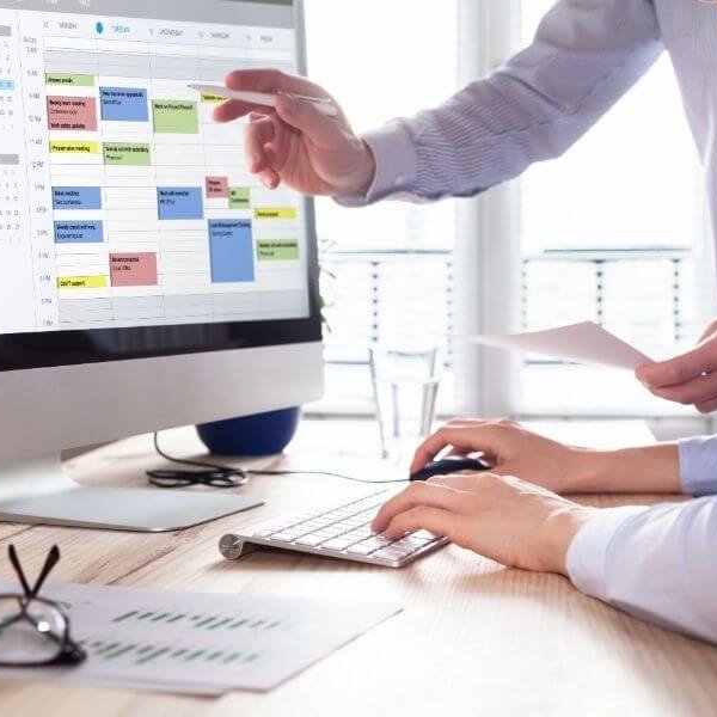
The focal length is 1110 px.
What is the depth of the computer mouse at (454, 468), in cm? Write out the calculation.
Endpoints: (409, 477), (487, 464)
Actual span ≈ 9.5 cm
Span in pixels = √((487 − 409)² + (477 − 464)²) = 79 px
Distance = focal length × actual span / span in pixels = 1110 × 9.5 / 79 = 133.5 cm
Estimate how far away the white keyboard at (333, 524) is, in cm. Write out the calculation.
Endpoints: (219, 548), (447, 541)
Actual span ≈ 21.5 cm
Span in pixels = √((447 − 219)² + (548 − 541)²) = 228 px
Distance = focal length × actual span / span in pixels = 1110 × 21.5 / 228 = 104.7 cm
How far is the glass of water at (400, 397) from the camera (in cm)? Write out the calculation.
Endpoints: (399, 349), (400, 457)
Actual span ≈ 16.5 cm
Span in pixels = √((400 − 399)² + (457 − 349)²) = 108 px
Distance = focal length × actual span / span in pixels = 1110 × 16.5 / 108 = 169.6 cm
